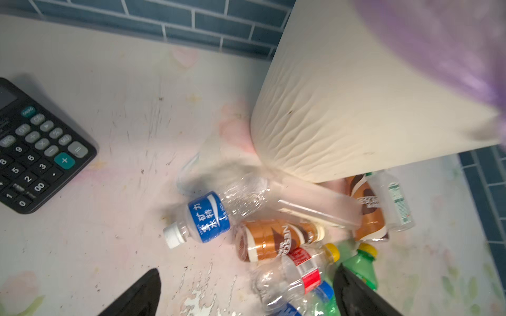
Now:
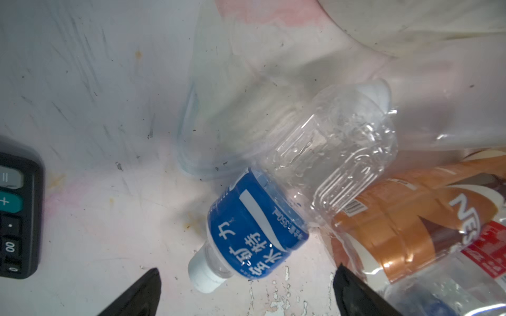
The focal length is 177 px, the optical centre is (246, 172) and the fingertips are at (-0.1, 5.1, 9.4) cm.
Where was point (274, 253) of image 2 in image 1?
[214, 221]
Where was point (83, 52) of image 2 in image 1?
[157, 121]
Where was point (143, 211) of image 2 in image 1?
[141, 199]
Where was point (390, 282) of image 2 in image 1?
[257, 256]
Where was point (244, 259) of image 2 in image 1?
[201, 219]
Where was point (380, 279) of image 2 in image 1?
[253, 253]
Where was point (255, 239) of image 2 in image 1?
[209, 212]
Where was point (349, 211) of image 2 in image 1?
[249, 222]
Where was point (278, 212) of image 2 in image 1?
[221, 205]
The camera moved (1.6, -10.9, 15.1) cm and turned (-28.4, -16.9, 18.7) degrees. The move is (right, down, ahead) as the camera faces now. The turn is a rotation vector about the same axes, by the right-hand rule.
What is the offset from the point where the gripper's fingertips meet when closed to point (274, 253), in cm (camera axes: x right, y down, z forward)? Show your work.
In image 1: (214, 221)
Lens distortion: small
Without the rotation = (214, 221) rotated by (28.4, 16.9, -18.7) degrees = (270, 131)
Shift in y = 131 - 253 = -122 px
Pixels from centre = 131 - 172 = -41 px
Depth = (focal length * move down - pixels from centre * move ahead) / shift = (177 * (-10.9) - (-41) * 15.1) / (-122) = (-1929.3 - (-619.1)) / (-122) = -1310.2 / (-122) = 10.7 cm
Right of the camera: about 1.7 cm
Down from the camera: about 4.6 cm
Offset = (right, down, depth) - fingertips = (1.7, 4.6, 10.7) - (-0.1, 5.1, 9.4) = (1.8, -0.5, 1.3) cm
Between the fingers? maybe
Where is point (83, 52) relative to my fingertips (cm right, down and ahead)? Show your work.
In image 1: (157, 121)
Lens distortion: small
Without the rotation = (157, 121) rotated by (28.4, 16.9, -18.7) degrees = (173, 48)
Shift in x = 173 - 83 = 90 px
Pixels from centre = 173 - 246 = -73 px
Depth = (focal length * move right - pixels from centre * move ahead) / shift = (177 * 1.6 - (-73) * 15.1) / 90 = (283.2 - (-1102.3)) / 90 = 1385.5 / 90 = 15.4 cm
Right of the camera: about -14.1 cm
Down from the camera: about -9.8 cm
Offset = (right, down, depth) - fingertips = (-14.1, -9.8, 15.4) - (-0.1, 5.1, 9.4) = (-14.0, -14.9, 6.0) cm
Between the fingers? no
